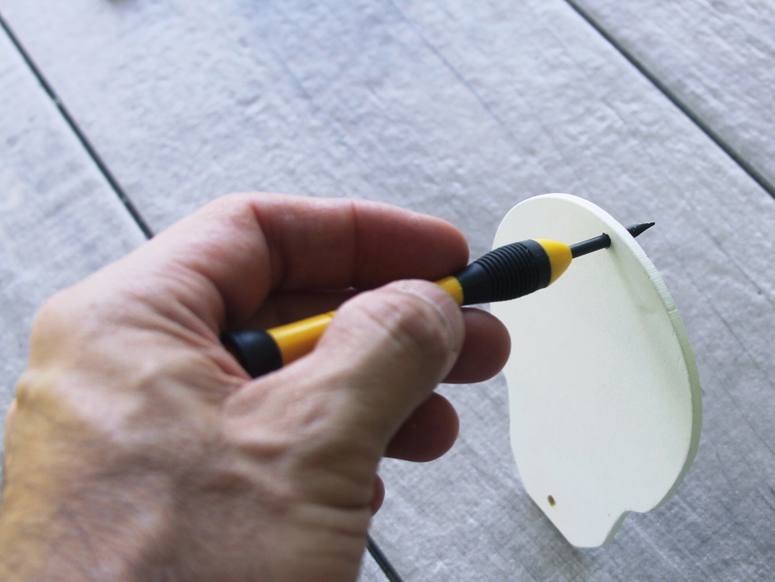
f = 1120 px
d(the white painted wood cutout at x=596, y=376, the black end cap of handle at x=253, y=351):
3.7 in
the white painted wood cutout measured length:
3.6 in
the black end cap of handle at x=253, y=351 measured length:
0.6 in
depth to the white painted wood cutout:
12.0 in
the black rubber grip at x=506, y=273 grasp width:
0.5 in
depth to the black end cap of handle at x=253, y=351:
10.6 in
